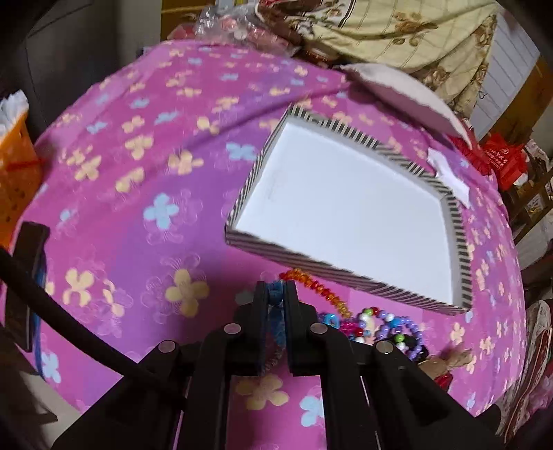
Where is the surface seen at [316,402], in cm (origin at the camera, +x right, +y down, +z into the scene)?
(3.6, 15.6, 14.7)

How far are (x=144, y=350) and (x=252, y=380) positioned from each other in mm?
97

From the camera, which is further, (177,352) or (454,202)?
(454,202)

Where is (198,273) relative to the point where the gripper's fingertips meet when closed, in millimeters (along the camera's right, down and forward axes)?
(-70, 2, 51)

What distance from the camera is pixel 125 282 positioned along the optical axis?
158mm

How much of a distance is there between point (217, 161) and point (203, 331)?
0.190 meters

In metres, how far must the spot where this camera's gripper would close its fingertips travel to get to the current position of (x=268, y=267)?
0.069

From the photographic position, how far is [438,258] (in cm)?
25.6

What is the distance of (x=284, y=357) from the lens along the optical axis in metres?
0.163

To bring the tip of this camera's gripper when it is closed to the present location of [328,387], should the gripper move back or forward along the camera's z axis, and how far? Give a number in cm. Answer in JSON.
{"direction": "back", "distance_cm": 8.2}

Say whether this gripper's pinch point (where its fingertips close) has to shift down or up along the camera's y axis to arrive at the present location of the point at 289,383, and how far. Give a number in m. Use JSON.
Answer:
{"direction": "down", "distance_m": 0.098}

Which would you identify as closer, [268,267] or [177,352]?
[177,352]

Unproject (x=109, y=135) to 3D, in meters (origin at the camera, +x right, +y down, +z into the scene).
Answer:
(-0.261, -0.151, 0.230)

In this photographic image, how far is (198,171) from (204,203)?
0.151 feet

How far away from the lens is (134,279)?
0.163m

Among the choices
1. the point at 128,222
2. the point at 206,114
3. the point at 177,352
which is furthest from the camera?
the point at 206,114

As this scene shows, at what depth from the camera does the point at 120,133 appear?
9.26 inches

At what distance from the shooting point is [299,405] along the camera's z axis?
0.470 feet

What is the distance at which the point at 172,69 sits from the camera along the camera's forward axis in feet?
1.126

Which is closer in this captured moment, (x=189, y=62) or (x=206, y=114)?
(x=206, y=114)

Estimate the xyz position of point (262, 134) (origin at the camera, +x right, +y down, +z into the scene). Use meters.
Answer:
(-0.020, -0.142, 0.285)

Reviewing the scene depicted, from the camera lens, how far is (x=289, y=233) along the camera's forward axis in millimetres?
217

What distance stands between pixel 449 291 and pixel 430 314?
6.6 centimetres

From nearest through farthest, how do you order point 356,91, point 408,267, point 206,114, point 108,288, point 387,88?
1. point 108,288
2. point 408,267
3. point 206,114
4. point 387,88
5. point 356,91

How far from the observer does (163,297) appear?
163mm

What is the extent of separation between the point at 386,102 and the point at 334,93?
18.6 cm

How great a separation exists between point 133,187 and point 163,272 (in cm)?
10.8
